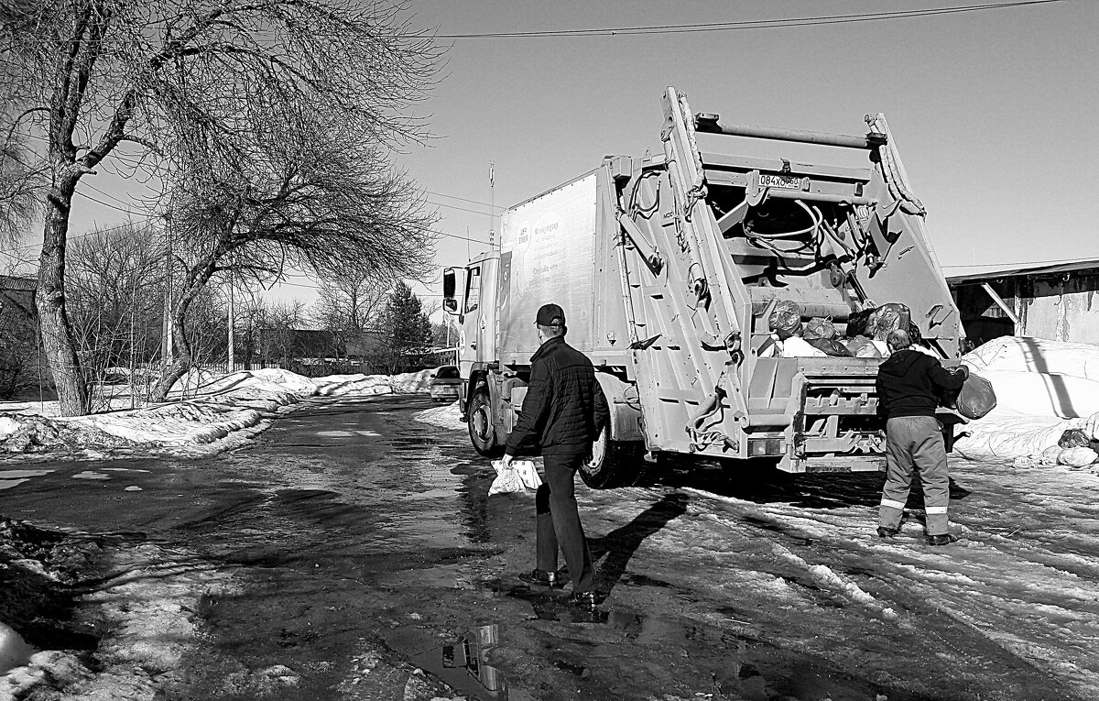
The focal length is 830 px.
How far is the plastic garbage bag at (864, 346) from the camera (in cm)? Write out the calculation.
Endpoints: (846, 343), (883, 357)
Actual size ≈ 35.2 cm
Apparent size = √((883 − 846)² + (357 − 343)²) = 40 px
Depth = focal length × actual size ÷ apparent size = 830 × 35.2 ÷ 40 = 730.4 cm
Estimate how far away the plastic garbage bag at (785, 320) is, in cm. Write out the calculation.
Endpoints: (783, 300), (783, 340)
Actual size ≈ 35.0 cm
Apparent size = 340 − 300 = 40 px
Depth = focal length × actual size ÷ apparent size = 830 × 35.0 ÷ 40 = 726.2 cm
